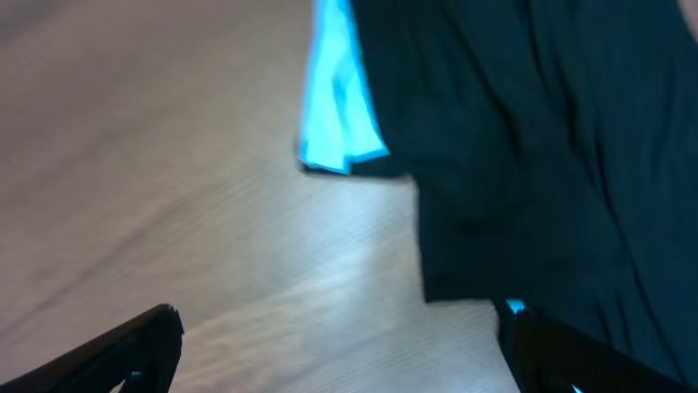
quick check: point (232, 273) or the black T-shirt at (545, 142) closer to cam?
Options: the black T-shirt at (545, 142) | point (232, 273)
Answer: the black T-shirt at (545, 142)
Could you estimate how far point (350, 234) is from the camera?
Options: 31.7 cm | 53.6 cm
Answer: 31.7 cm
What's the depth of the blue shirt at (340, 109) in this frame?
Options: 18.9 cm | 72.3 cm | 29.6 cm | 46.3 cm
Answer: 29.6 cm
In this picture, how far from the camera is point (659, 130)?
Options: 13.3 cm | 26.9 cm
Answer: 26.9 cm
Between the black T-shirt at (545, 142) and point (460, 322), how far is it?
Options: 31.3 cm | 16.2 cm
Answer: 16.2 cm
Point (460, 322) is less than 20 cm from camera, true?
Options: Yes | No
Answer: No
